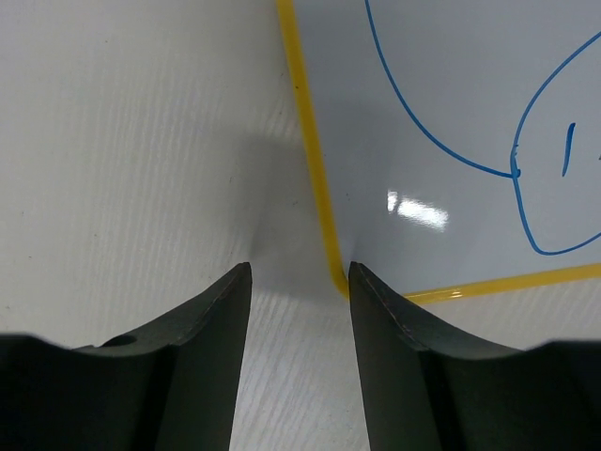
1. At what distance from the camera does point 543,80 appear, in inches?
5.3
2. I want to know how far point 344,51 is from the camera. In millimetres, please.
135
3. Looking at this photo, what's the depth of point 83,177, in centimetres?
15.3
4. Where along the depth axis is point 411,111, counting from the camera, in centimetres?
13.9
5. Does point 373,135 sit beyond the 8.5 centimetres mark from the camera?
yep
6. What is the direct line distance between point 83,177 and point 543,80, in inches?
7.3
